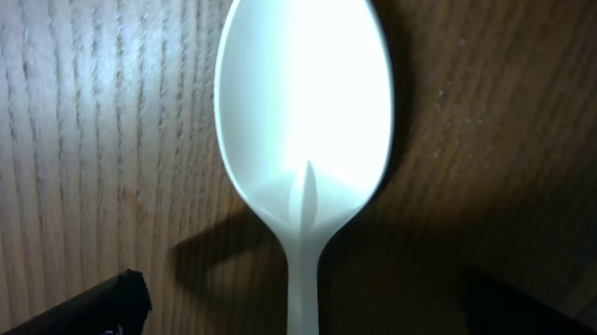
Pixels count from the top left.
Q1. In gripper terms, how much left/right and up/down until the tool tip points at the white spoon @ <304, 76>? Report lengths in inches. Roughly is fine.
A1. 0in to the right and 2in up, roughly.

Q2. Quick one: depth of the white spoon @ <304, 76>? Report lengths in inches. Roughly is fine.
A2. Maybe 3in.

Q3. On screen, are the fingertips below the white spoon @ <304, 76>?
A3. Yes.

